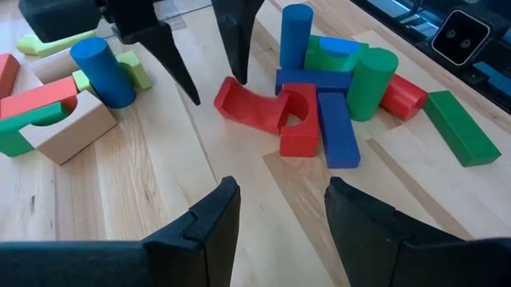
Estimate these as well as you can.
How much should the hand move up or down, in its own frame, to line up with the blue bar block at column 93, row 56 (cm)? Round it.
Up: 5 cm
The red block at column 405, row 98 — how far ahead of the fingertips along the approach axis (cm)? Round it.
13 cm
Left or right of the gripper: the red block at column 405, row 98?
Right
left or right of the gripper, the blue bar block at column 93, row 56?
Left
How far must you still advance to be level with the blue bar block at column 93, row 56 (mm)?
126 mm
